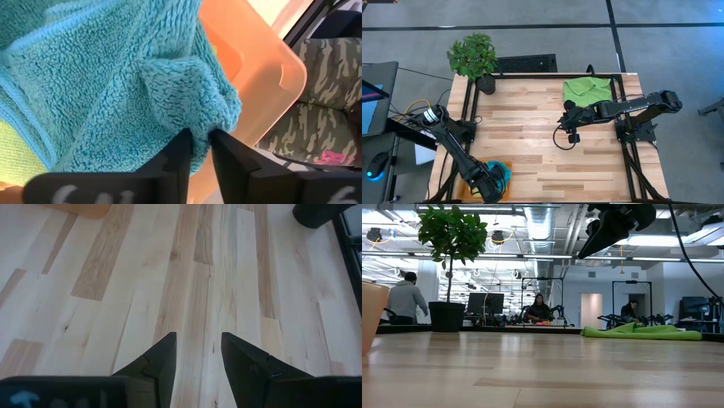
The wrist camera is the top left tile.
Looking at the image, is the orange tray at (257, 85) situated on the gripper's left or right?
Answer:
Right
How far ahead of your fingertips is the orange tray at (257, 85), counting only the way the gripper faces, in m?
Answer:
About 0.085 m
